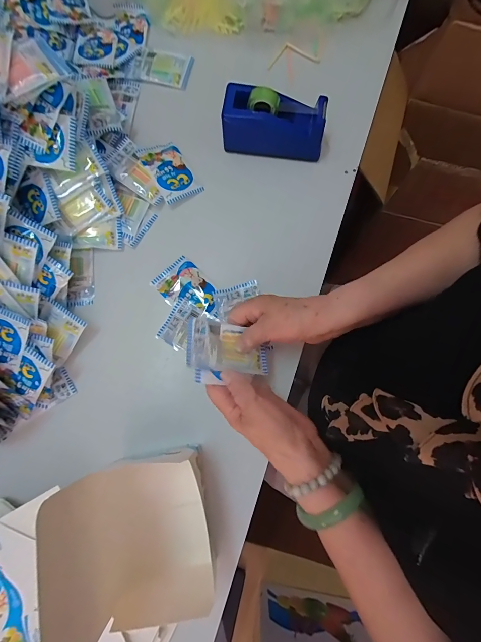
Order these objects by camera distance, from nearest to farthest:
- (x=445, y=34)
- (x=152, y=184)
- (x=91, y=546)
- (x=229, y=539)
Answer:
(x=91, y=546)
(x=229, y=539)
(x=152, y=184)
(x=445, y=34)

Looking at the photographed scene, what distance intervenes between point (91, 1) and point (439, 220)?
0.718m

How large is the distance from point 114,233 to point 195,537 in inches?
16.80

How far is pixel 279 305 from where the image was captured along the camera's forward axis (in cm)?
33.2

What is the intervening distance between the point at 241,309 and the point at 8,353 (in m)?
0.294

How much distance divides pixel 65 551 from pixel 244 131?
1.729ft

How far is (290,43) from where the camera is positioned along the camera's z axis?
52.4 centimetres

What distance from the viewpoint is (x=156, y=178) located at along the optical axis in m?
0.463

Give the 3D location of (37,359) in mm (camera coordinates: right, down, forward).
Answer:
(-253, 49, 377)

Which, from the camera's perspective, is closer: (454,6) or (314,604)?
(314,604)

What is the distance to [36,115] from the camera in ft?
1.230

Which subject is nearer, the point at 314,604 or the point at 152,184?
the point at 152,184

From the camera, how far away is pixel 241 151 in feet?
1.572

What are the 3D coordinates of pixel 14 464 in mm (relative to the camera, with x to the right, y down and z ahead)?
(-297, 188, 395)

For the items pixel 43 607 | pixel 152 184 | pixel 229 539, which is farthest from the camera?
pixel 152 184

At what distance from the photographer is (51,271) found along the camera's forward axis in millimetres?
403

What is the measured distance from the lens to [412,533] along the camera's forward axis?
0.687ft

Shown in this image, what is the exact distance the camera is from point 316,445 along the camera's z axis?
30.2cm

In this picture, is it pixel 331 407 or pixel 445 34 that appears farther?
pixel 445 34

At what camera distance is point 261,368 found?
0.368m

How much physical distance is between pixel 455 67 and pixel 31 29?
714 mm

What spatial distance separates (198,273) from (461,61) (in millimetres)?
599

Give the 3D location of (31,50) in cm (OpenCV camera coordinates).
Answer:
(-24.3, -31.4, 36.0)
